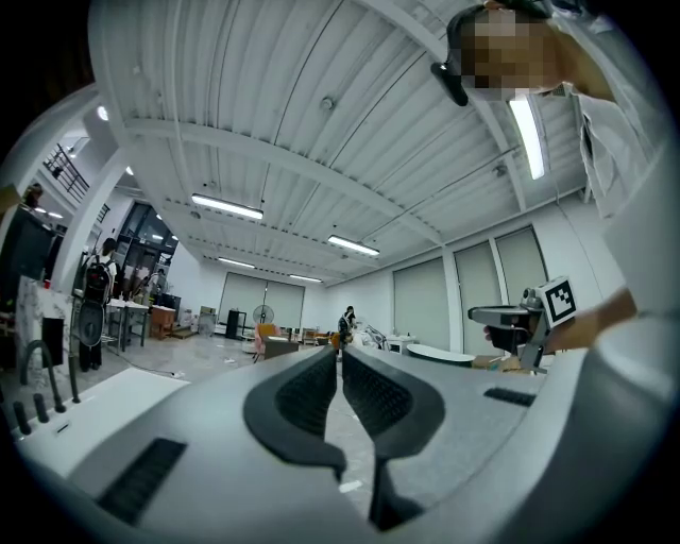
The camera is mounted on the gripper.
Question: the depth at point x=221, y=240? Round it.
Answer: 153 in

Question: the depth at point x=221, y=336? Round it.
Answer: 198 in

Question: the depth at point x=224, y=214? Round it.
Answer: 110 in

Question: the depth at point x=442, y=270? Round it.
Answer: 128 in

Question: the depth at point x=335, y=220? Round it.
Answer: 117 in

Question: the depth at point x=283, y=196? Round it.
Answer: 93 in

